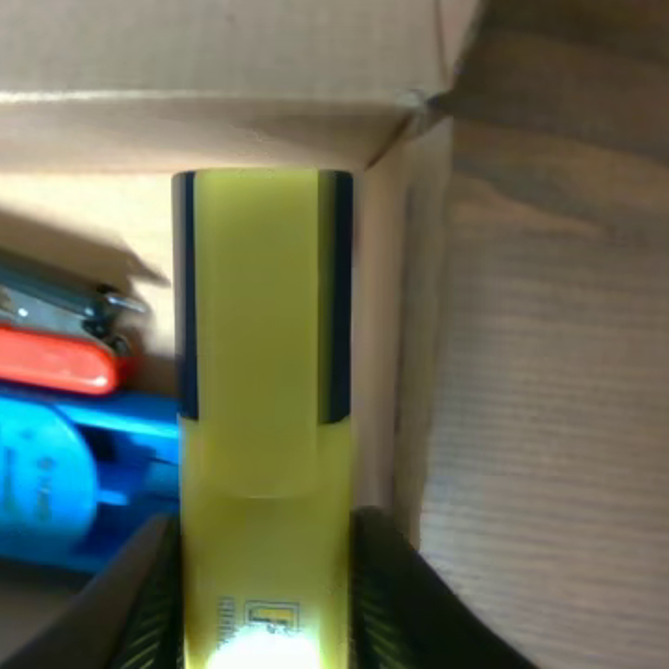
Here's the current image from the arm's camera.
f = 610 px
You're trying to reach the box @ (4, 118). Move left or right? left
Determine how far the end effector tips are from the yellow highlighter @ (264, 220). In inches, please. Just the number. 2.1
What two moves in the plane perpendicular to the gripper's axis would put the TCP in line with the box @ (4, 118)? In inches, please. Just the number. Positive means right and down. (-1.7, -2.4)
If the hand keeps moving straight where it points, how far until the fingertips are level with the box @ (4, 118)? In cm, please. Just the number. 3.1
